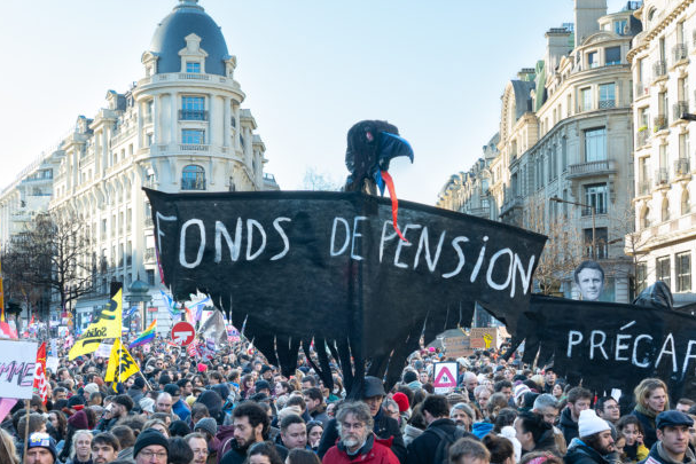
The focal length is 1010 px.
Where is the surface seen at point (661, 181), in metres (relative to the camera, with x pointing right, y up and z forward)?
(15.33, 2.46, 49.46)

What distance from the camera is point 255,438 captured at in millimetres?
6965

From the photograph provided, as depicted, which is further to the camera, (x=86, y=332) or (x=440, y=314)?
(x=86, y=332)

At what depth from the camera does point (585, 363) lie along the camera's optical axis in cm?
919

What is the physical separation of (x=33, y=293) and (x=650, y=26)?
165 ft

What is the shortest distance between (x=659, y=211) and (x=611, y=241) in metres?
7.02

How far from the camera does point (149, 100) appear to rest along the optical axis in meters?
76.1

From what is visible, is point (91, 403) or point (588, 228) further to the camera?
point (588, 228)

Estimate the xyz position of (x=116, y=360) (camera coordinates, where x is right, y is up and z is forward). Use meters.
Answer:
(-3.81, -2.11, 16.43)

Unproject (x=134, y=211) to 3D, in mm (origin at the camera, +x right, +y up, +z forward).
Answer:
(-16634, 1595, 78411)

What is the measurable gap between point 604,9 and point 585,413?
64212 millimetres

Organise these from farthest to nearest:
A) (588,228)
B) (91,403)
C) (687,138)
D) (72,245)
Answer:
(72,245) > (588,228) > (687,138) > (91,403)

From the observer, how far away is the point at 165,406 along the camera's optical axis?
11.3m

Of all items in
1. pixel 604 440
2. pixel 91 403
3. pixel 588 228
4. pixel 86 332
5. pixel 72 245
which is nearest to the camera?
pixel 604 440

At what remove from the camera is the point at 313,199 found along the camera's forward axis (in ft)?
21.0

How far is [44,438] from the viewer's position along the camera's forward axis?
6404mm

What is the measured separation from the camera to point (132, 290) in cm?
4862

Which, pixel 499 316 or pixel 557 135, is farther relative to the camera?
pixel 557 135

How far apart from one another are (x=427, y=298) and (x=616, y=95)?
58.2m

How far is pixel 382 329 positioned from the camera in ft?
21.2

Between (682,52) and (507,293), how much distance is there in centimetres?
4340

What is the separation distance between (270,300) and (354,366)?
69cm

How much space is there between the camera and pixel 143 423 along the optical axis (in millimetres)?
8241
